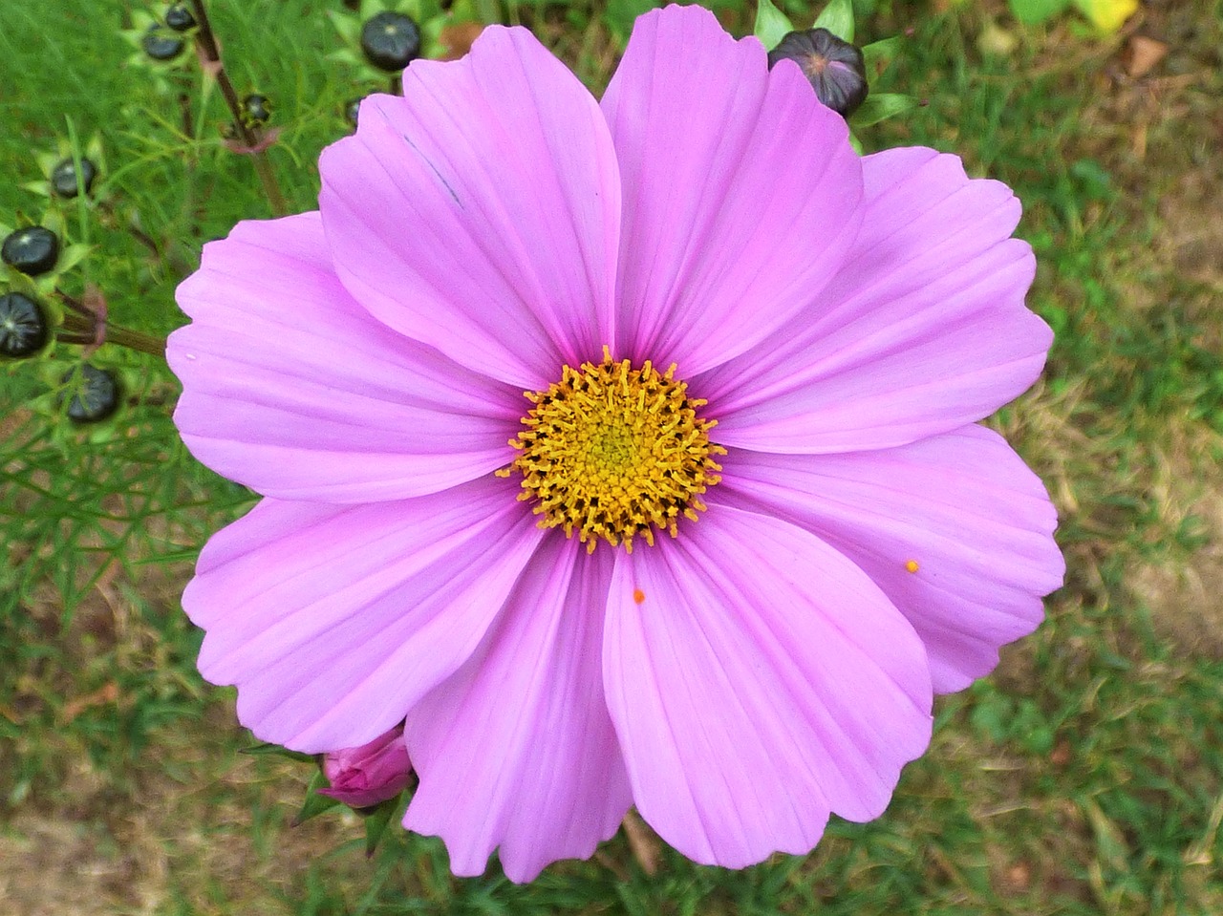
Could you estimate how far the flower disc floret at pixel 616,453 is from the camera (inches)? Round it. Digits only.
5

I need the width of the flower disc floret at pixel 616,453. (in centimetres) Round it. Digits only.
2

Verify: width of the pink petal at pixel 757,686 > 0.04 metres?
no

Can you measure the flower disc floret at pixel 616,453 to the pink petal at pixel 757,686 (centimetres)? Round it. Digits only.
2

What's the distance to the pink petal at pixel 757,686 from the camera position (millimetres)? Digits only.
126

